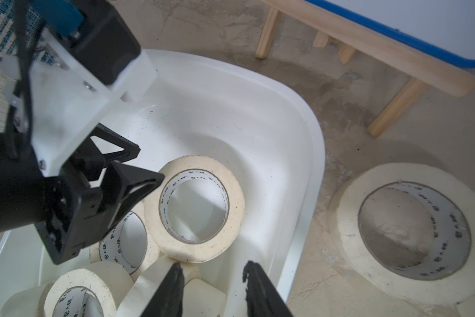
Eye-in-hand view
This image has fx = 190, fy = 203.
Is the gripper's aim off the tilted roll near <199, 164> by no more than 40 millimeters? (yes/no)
Yes.
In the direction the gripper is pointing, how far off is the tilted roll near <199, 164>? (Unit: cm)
14.3 centimeters.
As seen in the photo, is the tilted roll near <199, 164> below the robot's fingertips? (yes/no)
No.
